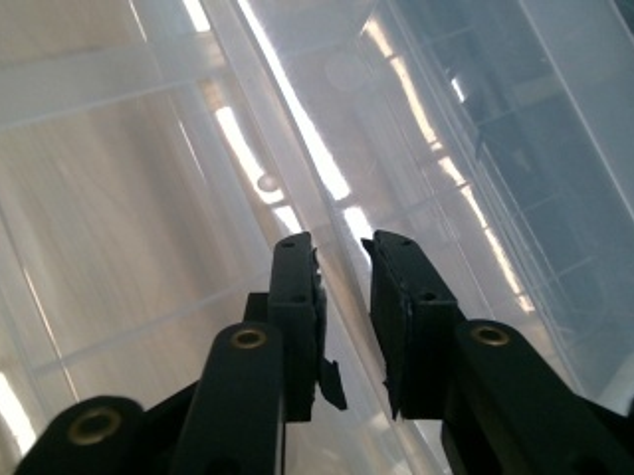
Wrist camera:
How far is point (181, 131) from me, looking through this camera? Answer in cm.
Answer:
28 cm
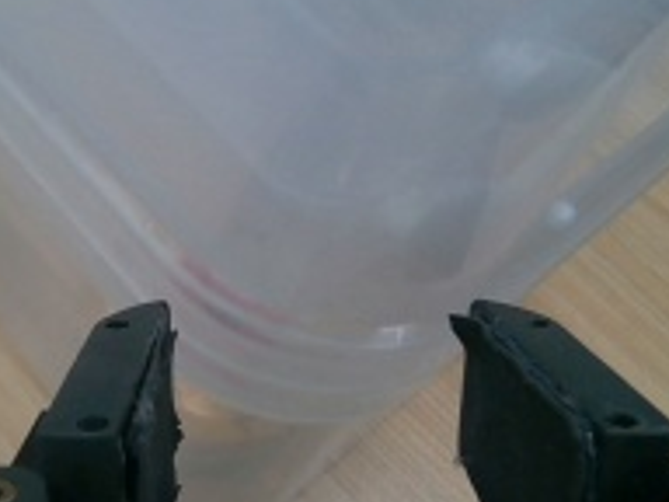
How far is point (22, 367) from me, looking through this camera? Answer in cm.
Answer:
20 cm
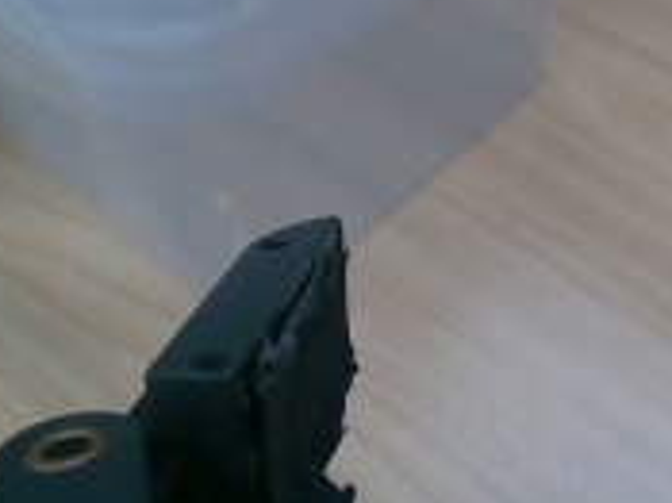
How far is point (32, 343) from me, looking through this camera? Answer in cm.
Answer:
28 cm
